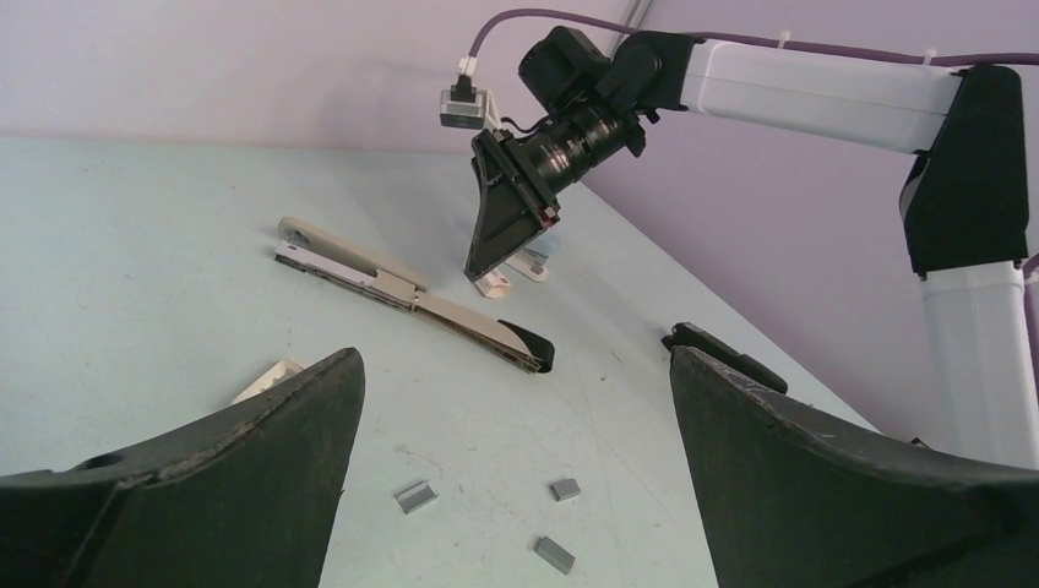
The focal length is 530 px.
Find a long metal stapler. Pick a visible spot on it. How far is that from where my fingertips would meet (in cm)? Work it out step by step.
Where the fingertips would meet: at (516, 358), depth ≈ 14.9 cm
Long metal stapler: at (315, 251), depth ≈ 50.9 cm
Forward = object depth - fingertip depth = 50.9 - 14.9 = 36.0 cm
Right of the fingertips ≈ -19.9 cm
Down from the fingertips ≈ -6.1 cm
Straight-line distance = √(forward² + right² + down²) = √(36.0² + (-19.9)² + (-6.1)²) = 41.6 cm
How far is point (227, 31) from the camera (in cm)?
52.6
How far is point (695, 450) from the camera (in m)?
0.13
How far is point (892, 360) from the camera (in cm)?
73.0
